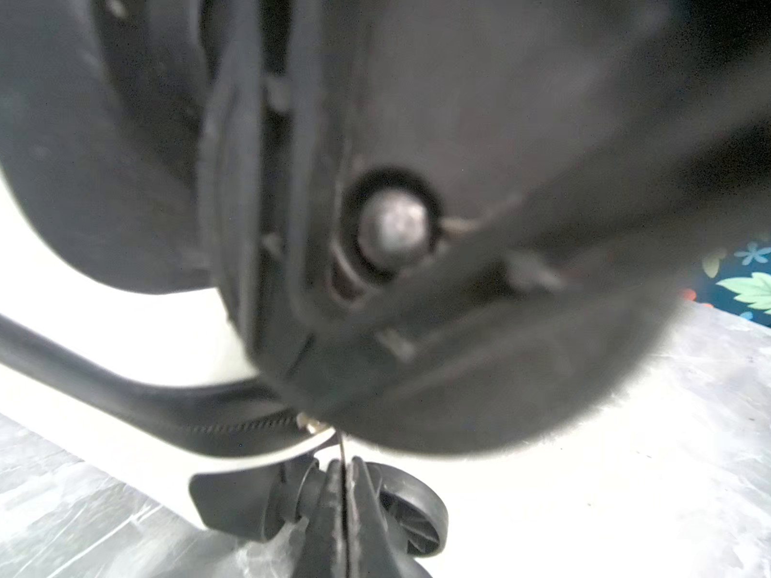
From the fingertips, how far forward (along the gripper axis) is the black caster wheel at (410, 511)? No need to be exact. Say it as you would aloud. three centimetres
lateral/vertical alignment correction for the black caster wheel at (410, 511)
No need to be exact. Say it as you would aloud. right: three centimetres, then down: six centimetres
